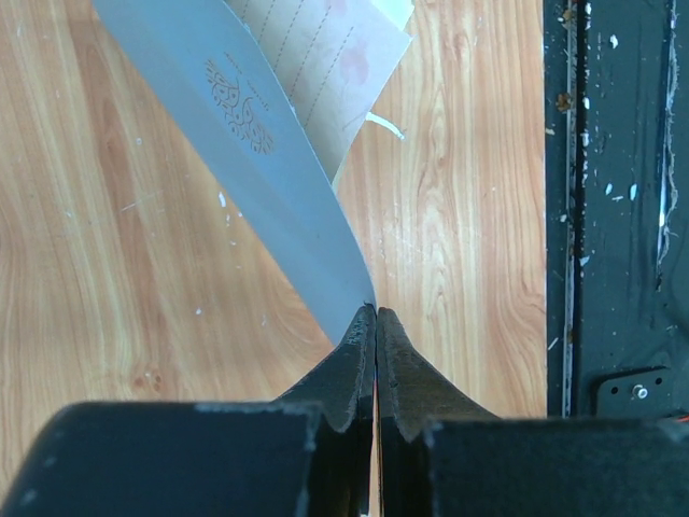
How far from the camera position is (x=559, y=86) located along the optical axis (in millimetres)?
302

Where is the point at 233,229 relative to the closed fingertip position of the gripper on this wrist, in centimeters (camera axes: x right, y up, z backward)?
(-7.7, 3.6, -13.8)

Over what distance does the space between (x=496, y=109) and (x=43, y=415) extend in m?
0.339

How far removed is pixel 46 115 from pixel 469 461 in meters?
0.298

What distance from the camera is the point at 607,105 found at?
30.4cm

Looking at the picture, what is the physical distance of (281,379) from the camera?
31.1cm

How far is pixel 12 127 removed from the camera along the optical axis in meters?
0.260

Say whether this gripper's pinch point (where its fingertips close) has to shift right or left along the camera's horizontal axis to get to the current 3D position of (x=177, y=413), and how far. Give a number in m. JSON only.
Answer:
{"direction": "left", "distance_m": 0.023}

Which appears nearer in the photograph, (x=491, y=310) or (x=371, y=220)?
(x=371, y=220)

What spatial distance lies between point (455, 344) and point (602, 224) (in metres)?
0.137

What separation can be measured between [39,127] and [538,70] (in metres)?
0.295

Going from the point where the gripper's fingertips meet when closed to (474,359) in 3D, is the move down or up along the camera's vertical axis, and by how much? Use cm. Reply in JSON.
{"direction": "down", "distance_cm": 5.4}

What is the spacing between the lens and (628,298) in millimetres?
336

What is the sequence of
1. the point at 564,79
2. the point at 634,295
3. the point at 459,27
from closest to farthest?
the point at 459,27
the point at 564,79
the point at 634,295

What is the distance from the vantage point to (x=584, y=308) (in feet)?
1.094

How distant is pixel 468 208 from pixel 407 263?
55 mm

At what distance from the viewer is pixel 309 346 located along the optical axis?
1.013 feet

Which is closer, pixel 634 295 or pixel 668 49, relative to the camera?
pixel 668 49

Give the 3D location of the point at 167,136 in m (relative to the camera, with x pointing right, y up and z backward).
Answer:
(-0.099, 0.069, -0.271)

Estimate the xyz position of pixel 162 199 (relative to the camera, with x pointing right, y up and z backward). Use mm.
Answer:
(-105, 34, -277)

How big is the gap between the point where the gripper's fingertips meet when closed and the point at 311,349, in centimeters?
16.9

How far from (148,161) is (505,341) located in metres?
0.262

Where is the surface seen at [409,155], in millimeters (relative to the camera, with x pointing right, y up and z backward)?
(42, 65, -292)

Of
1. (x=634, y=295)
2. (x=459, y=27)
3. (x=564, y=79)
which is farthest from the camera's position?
(x=634, y=295)

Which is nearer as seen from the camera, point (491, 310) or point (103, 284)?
point (103, 284)

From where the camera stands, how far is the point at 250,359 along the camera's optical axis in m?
0.305

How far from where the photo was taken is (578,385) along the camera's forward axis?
1.142 feet
